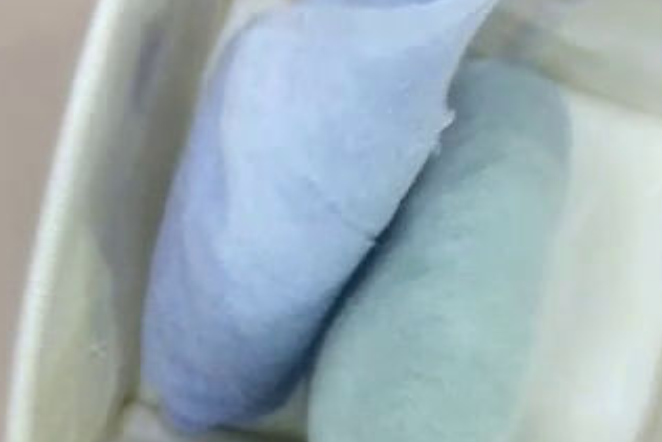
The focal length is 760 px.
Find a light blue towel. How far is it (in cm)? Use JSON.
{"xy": [321, 118], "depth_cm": 20.1}
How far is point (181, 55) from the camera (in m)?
0.275
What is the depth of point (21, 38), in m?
0.313
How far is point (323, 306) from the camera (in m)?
0.274
